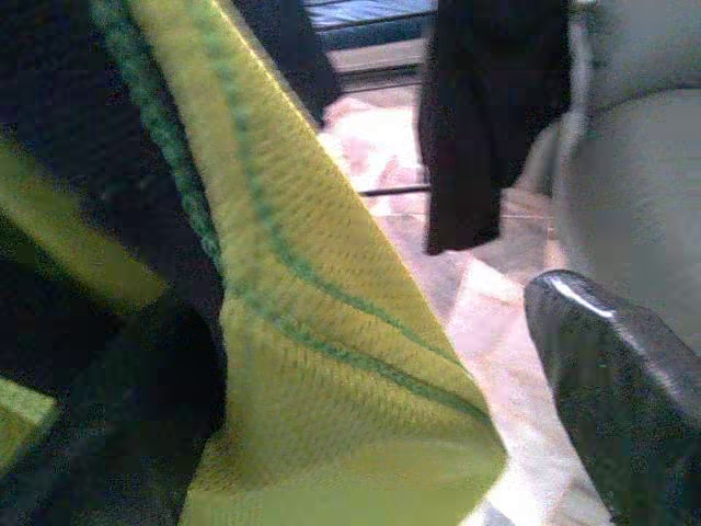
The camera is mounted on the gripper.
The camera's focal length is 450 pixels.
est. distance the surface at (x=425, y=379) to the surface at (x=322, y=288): 28 mm.
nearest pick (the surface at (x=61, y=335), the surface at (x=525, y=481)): The surface at (x=61, y=335).
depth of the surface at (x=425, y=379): 76 mm.
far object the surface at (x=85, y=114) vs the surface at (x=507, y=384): The surface at (x=507, y=384).
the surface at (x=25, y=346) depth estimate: 75 mm.
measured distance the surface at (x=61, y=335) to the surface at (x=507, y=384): 839 mm.
